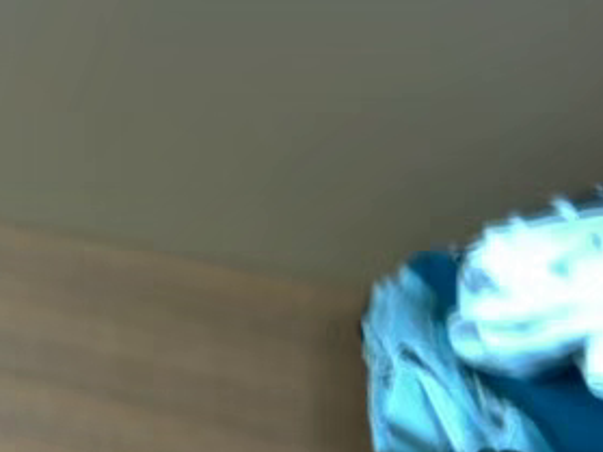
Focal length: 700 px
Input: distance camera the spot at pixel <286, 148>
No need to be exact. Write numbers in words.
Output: Sixty centimetres
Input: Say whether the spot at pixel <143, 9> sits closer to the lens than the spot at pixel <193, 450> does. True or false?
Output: False
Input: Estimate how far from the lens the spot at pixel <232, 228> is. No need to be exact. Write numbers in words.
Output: Sixty-three centimetres
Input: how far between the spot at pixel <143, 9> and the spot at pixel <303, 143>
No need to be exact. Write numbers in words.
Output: Seventeen centimetres
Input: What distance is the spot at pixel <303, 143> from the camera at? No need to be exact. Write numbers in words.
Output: Fifty-nine centimetres
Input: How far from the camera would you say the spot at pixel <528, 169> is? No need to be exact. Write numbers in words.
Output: Fifty-nine centimetres
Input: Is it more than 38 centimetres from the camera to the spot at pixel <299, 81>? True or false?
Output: True
